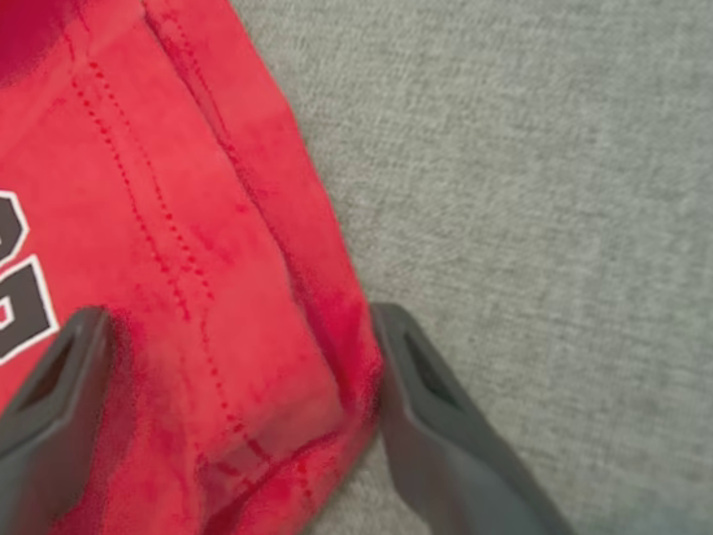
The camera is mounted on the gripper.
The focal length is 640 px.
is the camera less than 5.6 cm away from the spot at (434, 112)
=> No.
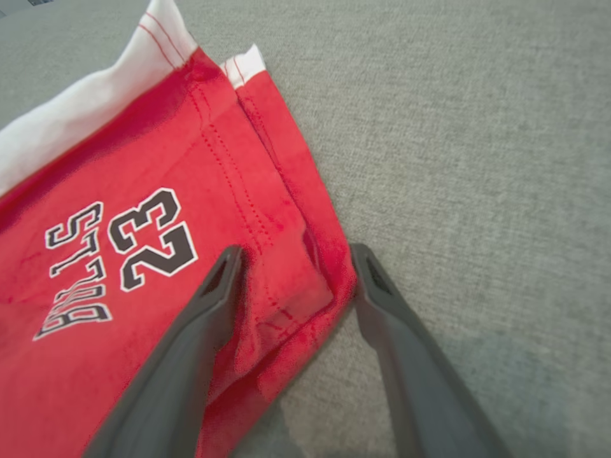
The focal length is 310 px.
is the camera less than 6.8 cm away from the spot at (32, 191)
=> No.
